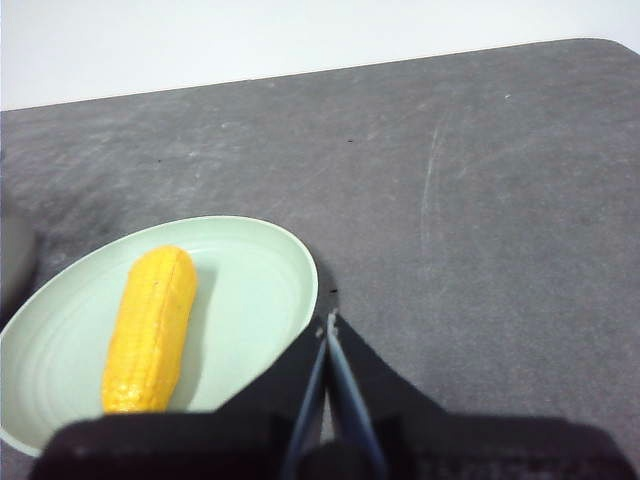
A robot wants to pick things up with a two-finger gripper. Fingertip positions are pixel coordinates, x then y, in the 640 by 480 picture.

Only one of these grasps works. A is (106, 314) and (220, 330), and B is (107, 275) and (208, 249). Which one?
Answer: A

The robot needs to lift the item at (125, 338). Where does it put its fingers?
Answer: [[97, 353], [219, 315]]

